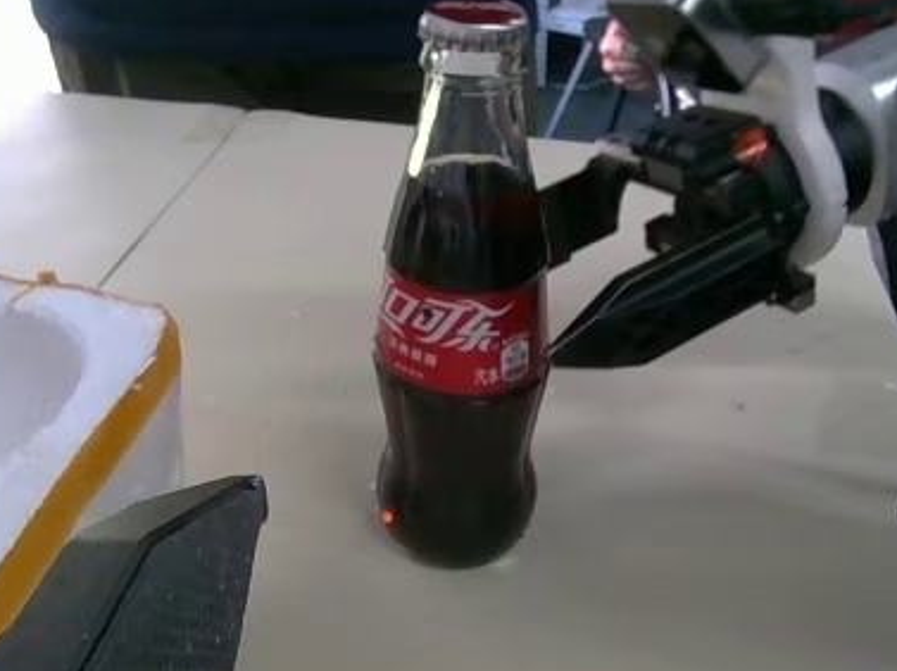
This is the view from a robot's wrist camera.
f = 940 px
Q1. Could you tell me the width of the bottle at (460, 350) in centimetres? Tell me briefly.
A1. About 4.8 cm.

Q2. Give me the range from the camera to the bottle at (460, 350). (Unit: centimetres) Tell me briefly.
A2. The bottle at (460, 350) sits about 27.9 cm away.

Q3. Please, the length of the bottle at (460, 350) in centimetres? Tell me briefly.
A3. It measures roughly 18.1 cm.

